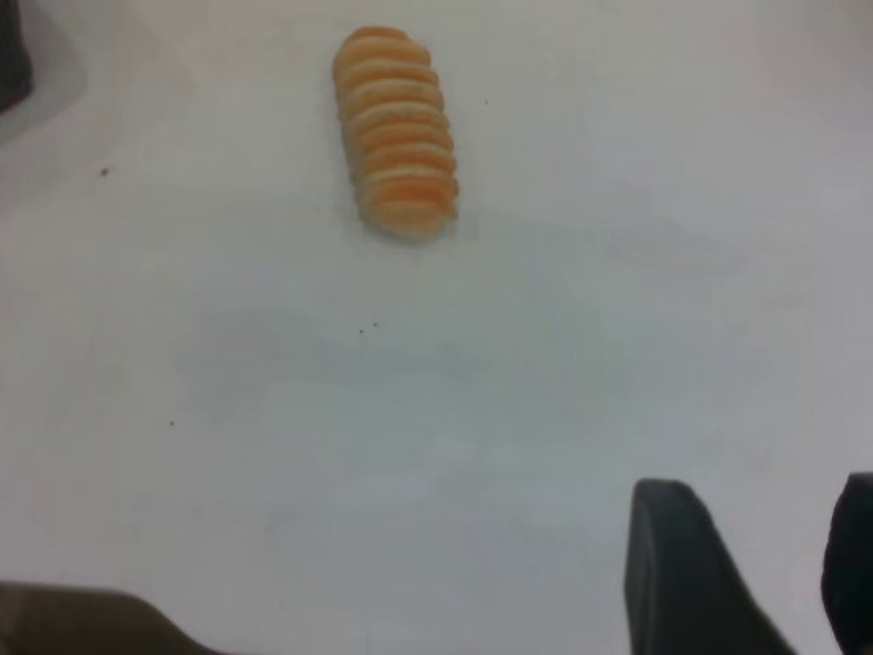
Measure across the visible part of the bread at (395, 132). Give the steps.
Actual span: about 6.3 cm
Edge pixels: (344, 142), (447, 122)
Apparent span = sqrt((447 - 344)^2 + (142 - 122)^2) = 105 px
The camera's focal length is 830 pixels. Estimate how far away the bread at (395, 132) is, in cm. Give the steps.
Depth = focal length * actual span / apparent span = 830 * 6.3 / 105 = 49.8 cm
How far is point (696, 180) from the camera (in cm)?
52.8
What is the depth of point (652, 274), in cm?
49.7
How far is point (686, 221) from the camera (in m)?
0.51
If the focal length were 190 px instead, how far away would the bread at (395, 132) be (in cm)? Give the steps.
Depth = focal length * actual span / apparent span = 190 * 6.3 / 105 = 11.4 cm
